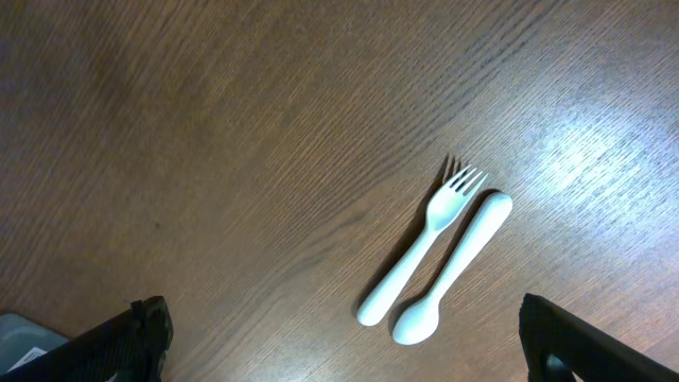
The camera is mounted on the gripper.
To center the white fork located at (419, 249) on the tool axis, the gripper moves 6 cm to the right and 8 cm down.
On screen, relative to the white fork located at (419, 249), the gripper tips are lower.
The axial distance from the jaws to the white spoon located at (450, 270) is 15 cm.
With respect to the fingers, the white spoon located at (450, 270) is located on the right.
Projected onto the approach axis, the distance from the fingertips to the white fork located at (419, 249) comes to 15 cm.
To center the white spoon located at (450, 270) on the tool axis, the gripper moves 9 cm to the right and 10 cm down.
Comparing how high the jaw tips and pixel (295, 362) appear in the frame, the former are higher.
